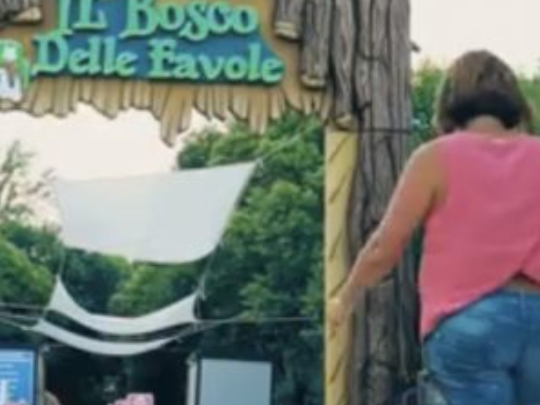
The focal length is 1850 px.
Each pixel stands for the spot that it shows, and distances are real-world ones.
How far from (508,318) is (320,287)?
24437mm

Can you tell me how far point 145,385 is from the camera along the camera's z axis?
49323 mm

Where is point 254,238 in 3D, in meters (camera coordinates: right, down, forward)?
(-0.31, 0.72, 37.21)

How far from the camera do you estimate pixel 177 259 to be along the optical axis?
66.6 ft

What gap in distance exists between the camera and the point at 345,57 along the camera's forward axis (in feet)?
54.6

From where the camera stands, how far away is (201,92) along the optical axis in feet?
54.5

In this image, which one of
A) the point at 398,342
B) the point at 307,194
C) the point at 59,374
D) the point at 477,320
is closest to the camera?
the point at 477,320

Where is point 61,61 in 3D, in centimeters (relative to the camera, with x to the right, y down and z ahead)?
(-186, -126, 1648)

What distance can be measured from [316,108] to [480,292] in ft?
38.3

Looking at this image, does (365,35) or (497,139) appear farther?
(365,35)

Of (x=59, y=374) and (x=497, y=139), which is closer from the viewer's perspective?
(x=497, y=139)

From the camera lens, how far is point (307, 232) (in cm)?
3633

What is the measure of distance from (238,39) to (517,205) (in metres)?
11.6

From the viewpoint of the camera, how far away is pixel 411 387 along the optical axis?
646 inches

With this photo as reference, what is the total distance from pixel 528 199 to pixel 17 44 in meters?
11.8

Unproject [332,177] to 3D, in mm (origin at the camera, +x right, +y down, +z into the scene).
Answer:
(565, -221, 16644)

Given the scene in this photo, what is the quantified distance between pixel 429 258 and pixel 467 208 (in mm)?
187

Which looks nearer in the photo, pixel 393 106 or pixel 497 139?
pixel 497 139

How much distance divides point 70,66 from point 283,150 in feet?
72.2

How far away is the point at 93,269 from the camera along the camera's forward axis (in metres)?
63.8

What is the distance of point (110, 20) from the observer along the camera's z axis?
1662cm

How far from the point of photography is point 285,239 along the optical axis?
36444 mm

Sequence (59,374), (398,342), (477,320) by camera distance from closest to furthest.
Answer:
(477,320) → (398,342) → (59,374)
